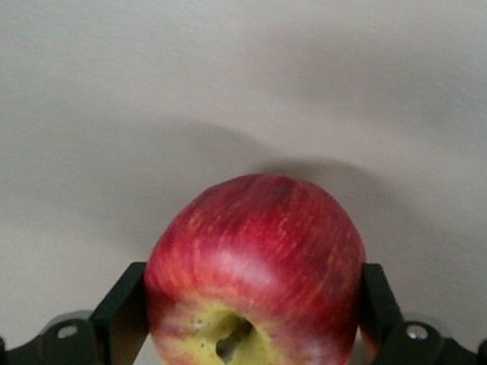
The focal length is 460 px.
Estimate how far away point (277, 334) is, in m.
0.121
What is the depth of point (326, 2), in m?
0.184
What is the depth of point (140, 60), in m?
0.195
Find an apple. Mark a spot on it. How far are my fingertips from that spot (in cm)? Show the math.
Where the fingertips would meet: at (255, 297), depth ≈ 16.4 cm
Apple: at (252, 278), depth ≈ 12.1 cm
Ahead = object depth − fingertip depth = 12.1 − 16.4 = -4.3 cm
Right of the fingertips ≈ 0.2 cm
Down from the fingertips ≈ -2.2 cm
Distance = √(ahead² + right² + down²) = √((-4.3)² + 0.2² + (-2.2)²) = 4.8 cm
